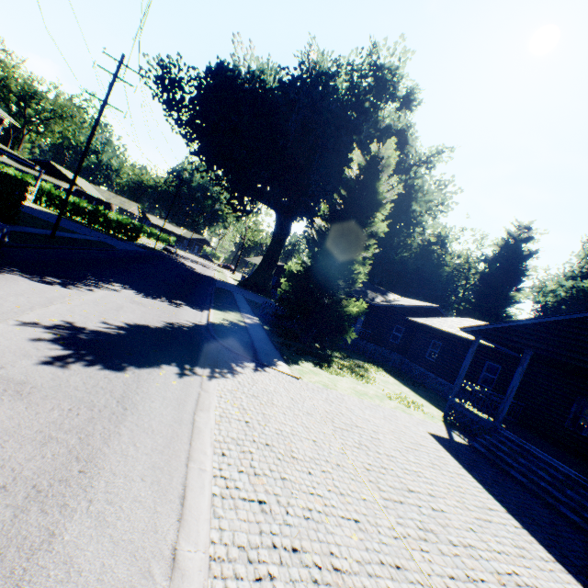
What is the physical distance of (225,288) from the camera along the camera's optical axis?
3177 cm

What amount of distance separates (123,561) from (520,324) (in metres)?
15.0

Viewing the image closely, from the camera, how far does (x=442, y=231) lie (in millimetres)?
54406

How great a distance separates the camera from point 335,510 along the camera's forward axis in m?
4.76

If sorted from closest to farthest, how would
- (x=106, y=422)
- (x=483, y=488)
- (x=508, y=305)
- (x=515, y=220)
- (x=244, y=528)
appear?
(x=244, y=528) < (x=106, y=422) < (x=483, y=488) < (x=508, y=305) < (x=515, y=220)

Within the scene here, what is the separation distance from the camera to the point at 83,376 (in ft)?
18.3

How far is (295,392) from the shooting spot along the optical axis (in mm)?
9391

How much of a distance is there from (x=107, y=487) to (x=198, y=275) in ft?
109

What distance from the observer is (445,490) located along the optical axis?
23.4ft

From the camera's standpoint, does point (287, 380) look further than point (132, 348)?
Yes

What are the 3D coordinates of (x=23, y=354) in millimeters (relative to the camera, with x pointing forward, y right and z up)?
(5488, -5051, -1123)

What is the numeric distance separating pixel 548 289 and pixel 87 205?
237ft

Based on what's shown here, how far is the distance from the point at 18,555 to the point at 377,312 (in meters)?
26.6

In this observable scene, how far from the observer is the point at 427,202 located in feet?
123

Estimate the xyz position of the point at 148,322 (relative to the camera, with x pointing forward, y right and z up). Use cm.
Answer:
(1018, -504, -100)

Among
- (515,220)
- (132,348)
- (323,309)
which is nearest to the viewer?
(132,348)

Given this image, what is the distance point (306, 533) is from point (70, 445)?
11.2ft

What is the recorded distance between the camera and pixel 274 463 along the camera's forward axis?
17.2 feet

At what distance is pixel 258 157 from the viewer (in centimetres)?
3894

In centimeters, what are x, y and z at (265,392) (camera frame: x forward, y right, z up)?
(825, -81, -277)

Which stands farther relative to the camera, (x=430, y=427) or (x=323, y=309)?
(x=323, y=309)

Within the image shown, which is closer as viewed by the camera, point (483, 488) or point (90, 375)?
point (90, 375)

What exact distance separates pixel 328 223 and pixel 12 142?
99.7 meters
